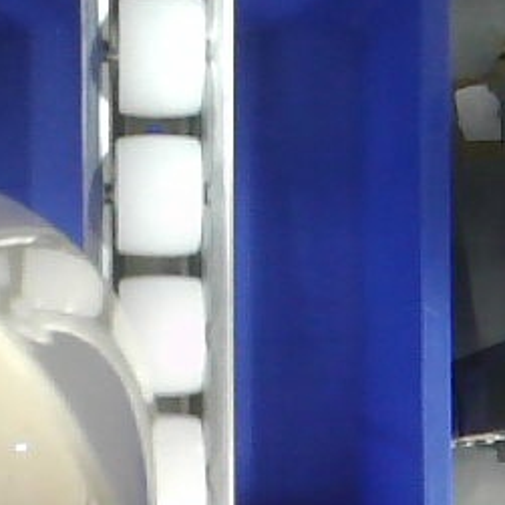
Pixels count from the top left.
Operator: Before I do anything, I need to know how wide the white foam block at column 159, row 165 is. Measure in millimetres.
Robot: 21 millimetres
Operator: What is the distance between the camera and the white foam block at column 159, row 165, in millimetres?
Robot: 245 millimetres
